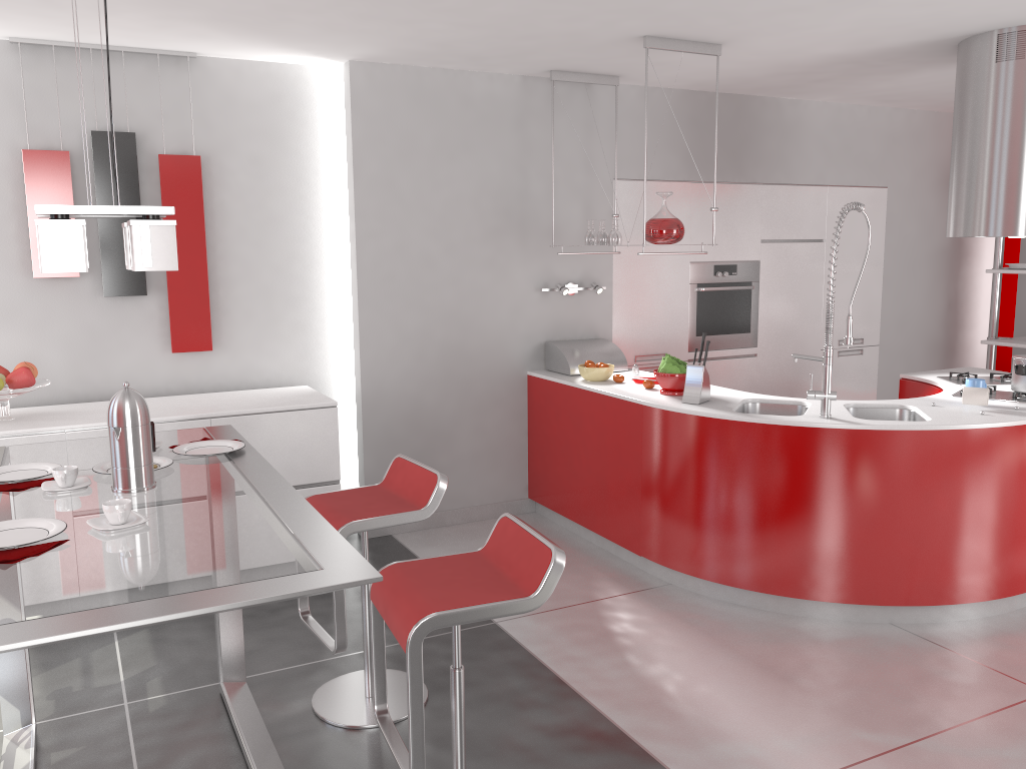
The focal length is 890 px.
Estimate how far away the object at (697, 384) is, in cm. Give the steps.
Edge pixels: (696, 364), (696, 404)
Real span ≈ 19.0 cm
Span in the image = 404 − 364 = 40 px
Depth = focal length × real span ÷ span in the image = 890 × 19.0 ÷ 40 = 422.8 cm
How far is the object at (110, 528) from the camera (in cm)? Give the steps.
Edge pixels: (89, 525), (146, 519)
Real span ≈ 13.1 cm
Span in the image = √((146 − 89)² + (525 − 519)²) = 57 px
Depth = focal length × real span ÷ span in the image = 890 × 13.1 ÷ 57 = 204.5 cm
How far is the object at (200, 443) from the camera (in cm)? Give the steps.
Edge pixels: (170, 445), (244, 446)
Real span ≈ 24.2 cm
Span in the image = √((244 − 170)² + (446 − 445)²) = 74 px
Depth = focal length × real span ÷ span in the image = 890 × 24.2 ÷ 74 = 291.1 cm
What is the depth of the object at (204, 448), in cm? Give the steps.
Edge pixels: (172, 449), (244, 445)
Real span ≈ 22.5 cm
Span in the image = √((244 − 172)² + (449 − 445)²) = 72 px
Depth = focal length × real span ÷ span in the image = 890 × 22.5 ÷ 72 = 278.1 cm
